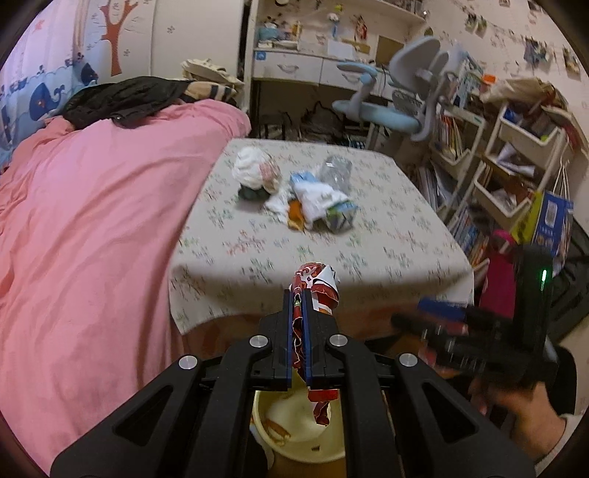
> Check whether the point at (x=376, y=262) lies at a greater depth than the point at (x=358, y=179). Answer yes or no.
no
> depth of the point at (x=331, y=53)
The distance from the camera to the point at (x=331, y=53) is 1.33 meters.
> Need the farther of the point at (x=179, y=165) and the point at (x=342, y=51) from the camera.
Between the point at (x=179, y=165) and the point at (x=342, y=51), the object deeper in the scene is the point at (x=342, y=51).
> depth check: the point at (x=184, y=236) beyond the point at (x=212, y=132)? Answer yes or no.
no
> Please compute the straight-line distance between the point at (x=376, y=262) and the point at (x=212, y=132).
Between the point at (x=376, y=262) and the point at (x=212, y=132), the distance is 0.56 meters.
